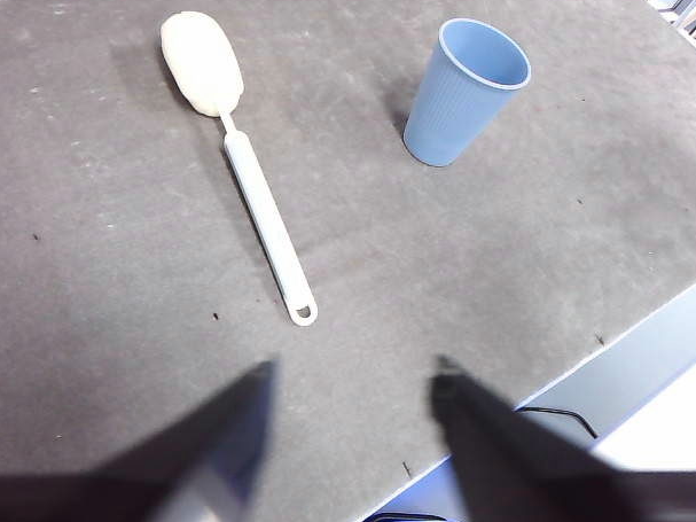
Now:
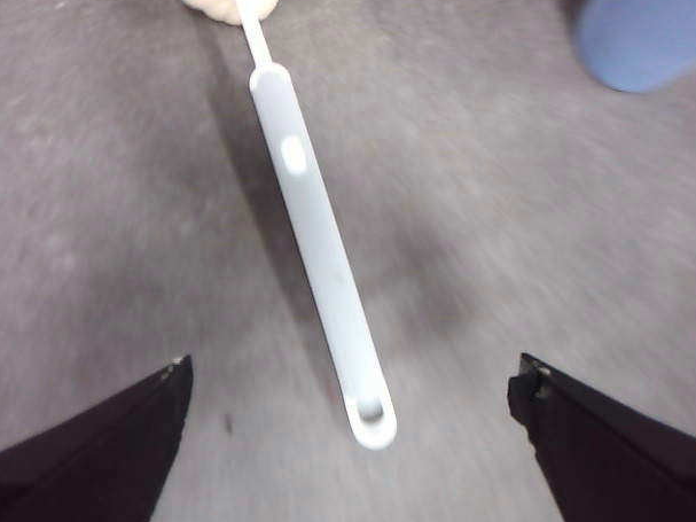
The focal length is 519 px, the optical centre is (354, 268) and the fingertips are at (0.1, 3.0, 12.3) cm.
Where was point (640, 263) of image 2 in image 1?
[447, 245]
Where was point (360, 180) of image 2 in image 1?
[288, 198]
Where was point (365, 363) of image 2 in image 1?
[299, 282]
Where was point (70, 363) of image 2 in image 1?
[114, 277]
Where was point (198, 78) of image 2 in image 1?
[189, 141]
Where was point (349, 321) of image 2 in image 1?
[289, 260]
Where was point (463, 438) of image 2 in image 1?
[356, 326]
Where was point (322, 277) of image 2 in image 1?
[271, 237]
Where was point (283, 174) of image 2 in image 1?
[246, 185]
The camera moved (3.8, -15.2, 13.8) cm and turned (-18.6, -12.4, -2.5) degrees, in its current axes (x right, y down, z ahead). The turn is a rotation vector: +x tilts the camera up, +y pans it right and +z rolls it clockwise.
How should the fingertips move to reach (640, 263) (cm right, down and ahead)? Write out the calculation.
Same point in image 1: (447, 245)
Lens distortion: small
Without the rotation = (447, 245) rotated by (18.6, 12.4, 2.5) degrees = (587, 66)
Disparity in y = 66 - 263 = -197 px
Pixels from centre = 66 - 268 = -202 px
Depth = (focal length * move down - pixels from centre * move ahead) / disparity = (519 * (-15.2) - (-202) * 13.8) / (-197) = (-7888.8 - (-2787.6)) / (-197) = -5101.2 / (-197) = 25.9 cm
Right of the camera ≈ 14.1 cm
Down from the camera ≈ -0.2 cm
Offset = (right, down, depth) - fingertips = (14.1, -0.2, 25.9) - (0.1, 3.0, 12.3) = (14.0, -3.2, 13.6) cm
If I closed now, would that point be between the fingertips? no
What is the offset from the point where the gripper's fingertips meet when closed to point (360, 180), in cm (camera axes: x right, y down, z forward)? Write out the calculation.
Same point in image 1: (288, 198)
Lens distortion: small
Without the rotation = (288, 198) rotated by (18.6, 12.4, 2.5) degrees = (408, 11)
Disparity in y = 11 - 180 = -169 px
Pixels from centre = 11 - 268 = -257 px
Depth = (focal length * move down - pixels from centre * move ahead) / disparity = (519 * (-15.2) - (-257) * 13.8) / (-169) = (-7888.8 - (-3546.6)) / (-169) = -4342.2 / (-169) = 25.7 cm
Right of the camera = (x - centre x) * depth / focal length = (360 - 354) * 25.7 / 519 = 0.3 cm
Down from the camera = (y - centre y) * depth / focal length = (180 - 268) * 25.7 / 519 = -4.4 cm
Offset = (right, down, depth) - fingertips = (0.3, -4.4, 25.7) - (0.1, 3.0, 12.3) = (0.2, -7.4, 13.4) cm
If I closed now, would that point be between the fingertips? no
